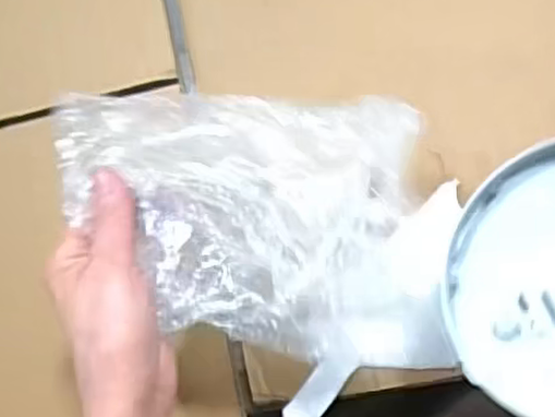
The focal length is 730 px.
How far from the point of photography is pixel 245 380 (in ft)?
1.508

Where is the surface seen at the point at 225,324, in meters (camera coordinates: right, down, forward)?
(-0.026, 0.058, 0.361)

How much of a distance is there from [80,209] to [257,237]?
0.294 feet

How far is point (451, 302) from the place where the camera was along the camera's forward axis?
0.363 meters

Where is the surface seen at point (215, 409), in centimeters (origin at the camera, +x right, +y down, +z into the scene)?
(-4.1, 13.5, 47.6)

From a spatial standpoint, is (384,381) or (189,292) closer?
(189,292)

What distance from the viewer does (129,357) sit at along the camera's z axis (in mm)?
330

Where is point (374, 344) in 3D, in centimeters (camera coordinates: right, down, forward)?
(6.0, 8.4, 44.4)

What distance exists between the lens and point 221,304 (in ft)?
1.168

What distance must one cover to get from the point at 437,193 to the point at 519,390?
14.9cm

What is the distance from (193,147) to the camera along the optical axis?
0.386 meters

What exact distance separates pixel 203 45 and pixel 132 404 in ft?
0.865

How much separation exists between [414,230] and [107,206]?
184 millimetres

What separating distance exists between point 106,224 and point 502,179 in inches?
7.59

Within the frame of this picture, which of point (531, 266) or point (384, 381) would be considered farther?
point (384, 381)

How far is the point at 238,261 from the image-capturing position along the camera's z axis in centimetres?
37.3

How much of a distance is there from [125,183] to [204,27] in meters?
0.172

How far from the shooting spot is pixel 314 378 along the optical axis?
0.446 metres

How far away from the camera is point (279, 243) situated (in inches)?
15.19

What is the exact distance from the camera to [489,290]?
36.2 centimetres
